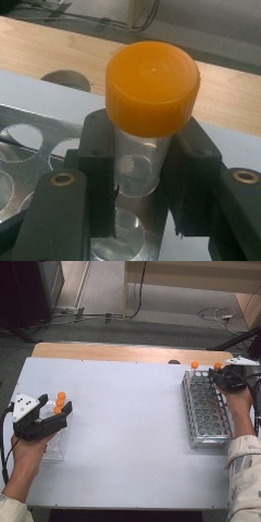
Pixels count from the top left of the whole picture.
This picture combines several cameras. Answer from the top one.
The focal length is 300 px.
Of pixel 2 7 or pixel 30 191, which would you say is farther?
pixel 2 7

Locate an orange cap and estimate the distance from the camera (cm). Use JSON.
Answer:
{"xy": [153, 89], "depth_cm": 5.5}

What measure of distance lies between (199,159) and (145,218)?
0.03m

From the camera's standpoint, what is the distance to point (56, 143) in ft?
0.32

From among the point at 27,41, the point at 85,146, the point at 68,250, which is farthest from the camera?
the point at 27,41

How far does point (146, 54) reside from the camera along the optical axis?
6.0 cm

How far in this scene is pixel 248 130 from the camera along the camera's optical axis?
0.26 meters

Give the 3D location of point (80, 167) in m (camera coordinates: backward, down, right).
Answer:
(-0.075, 0.009, -0.013)

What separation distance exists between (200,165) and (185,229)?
2.1 centimetres

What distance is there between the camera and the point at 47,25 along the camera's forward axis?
147.9 cm

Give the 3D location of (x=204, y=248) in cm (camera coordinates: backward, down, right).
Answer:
(-17.0, 6.8, 4.3)

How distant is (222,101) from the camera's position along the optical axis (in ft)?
0.90

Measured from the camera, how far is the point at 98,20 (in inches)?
60.89

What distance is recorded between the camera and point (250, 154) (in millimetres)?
215

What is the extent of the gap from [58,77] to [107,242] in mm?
220

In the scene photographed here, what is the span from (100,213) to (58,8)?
1.70m

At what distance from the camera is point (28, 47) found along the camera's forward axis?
0.30 m

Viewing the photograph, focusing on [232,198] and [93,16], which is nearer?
[232,198]
